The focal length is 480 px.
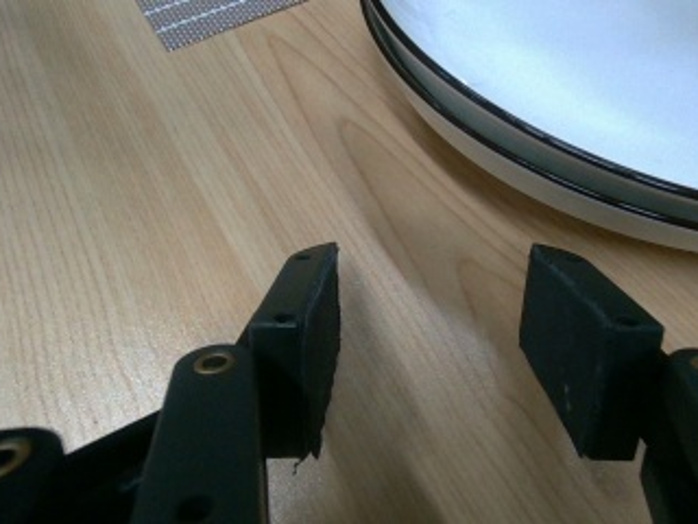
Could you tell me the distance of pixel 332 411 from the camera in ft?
0.334

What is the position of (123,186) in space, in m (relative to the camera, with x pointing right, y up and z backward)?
(-0.063, 0.021, -0.138)

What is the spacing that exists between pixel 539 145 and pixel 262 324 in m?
0.058

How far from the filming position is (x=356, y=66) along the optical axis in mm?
158

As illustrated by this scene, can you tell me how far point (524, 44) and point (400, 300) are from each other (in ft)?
0.296

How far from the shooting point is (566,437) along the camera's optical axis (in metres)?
0.095

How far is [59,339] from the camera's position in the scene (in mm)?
115

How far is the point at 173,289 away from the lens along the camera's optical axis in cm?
12.0

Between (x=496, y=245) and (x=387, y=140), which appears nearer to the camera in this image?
(x=496, y=245)

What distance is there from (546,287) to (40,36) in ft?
0.634

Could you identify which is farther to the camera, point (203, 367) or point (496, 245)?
point (496, 245)

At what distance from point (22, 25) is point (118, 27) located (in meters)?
0.036

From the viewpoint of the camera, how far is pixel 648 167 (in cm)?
11.4

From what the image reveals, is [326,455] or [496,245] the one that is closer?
[326,455]

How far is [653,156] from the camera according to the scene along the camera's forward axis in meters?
0.116

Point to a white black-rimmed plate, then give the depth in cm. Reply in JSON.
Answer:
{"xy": [631, 99], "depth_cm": 12.8}

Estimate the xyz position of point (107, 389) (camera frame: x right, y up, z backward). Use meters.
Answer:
(-0.053, -0.028, -0.108)

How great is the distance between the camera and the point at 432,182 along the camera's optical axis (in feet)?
0.430
